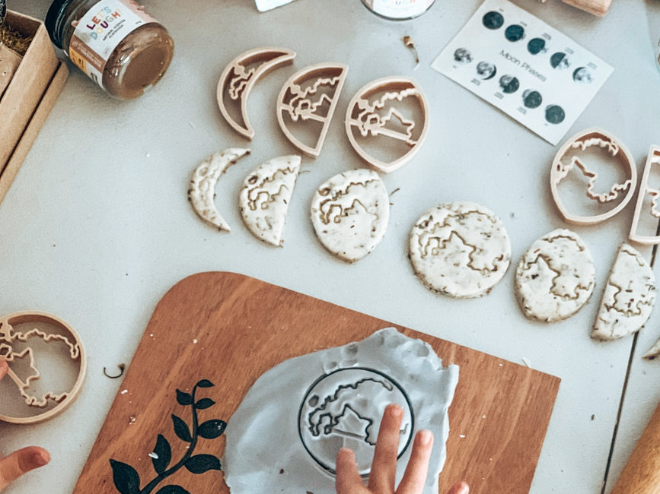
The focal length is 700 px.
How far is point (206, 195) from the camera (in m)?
0.749
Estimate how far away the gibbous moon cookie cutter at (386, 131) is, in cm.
77.8
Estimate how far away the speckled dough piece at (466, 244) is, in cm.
72.8
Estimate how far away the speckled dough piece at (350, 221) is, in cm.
73.7
